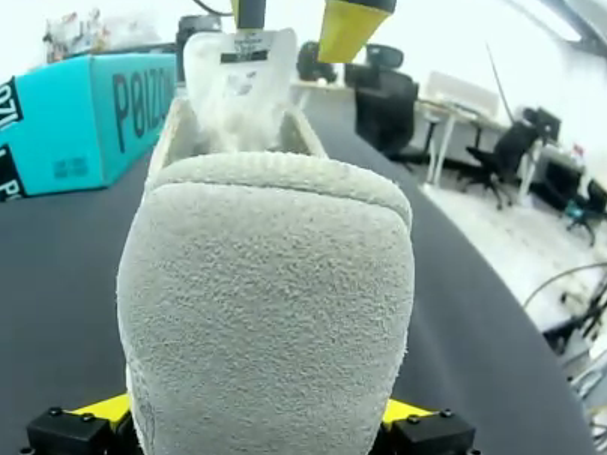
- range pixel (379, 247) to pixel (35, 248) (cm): 28.5
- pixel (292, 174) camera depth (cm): 6.0
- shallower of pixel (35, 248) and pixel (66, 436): pixel (66, 436)
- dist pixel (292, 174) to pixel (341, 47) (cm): 10.2
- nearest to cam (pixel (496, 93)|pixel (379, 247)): pixel (379, 247)
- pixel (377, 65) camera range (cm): 176.4
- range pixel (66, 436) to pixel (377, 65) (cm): 209.2
